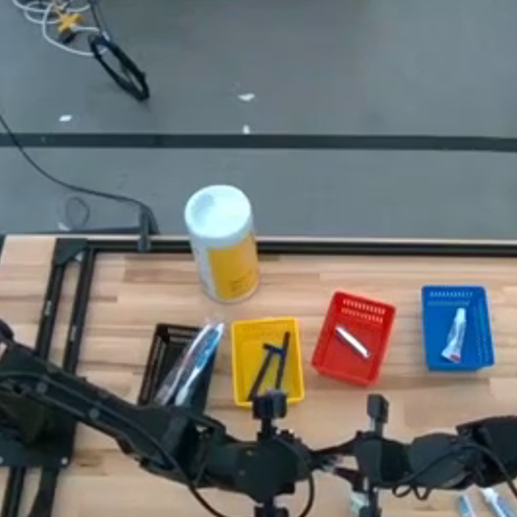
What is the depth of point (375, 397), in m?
0.843
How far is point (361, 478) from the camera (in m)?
0.832
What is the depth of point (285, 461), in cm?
77.0
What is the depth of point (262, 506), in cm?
82.2
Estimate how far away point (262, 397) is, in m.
0.843
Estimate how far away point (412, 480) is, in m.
0.798
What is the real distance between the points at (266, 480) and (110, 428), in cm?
18.4
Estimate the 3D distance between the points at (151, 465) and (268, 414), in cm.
18.0
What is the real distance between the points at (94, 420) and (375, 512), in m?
0.370
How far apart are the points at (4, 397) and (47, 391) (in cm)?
19.1
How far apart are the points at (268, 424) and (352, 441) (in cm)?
11.7
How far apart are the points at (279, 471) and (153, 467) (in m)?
0.157
